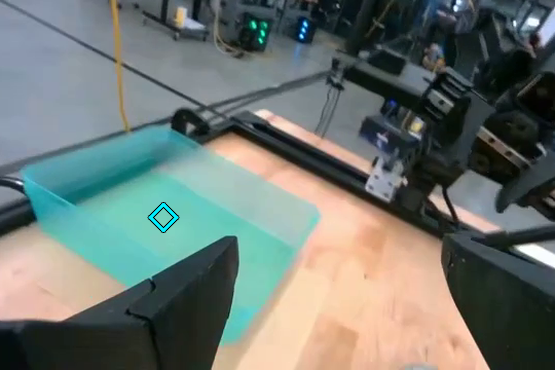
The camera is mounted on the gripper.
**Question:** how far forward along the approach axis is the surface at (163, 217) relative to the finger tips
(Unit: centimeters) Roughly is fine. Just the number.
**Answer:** 28

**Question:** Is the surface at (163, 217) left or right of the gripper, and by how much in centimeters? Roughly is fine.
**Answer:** left by 19

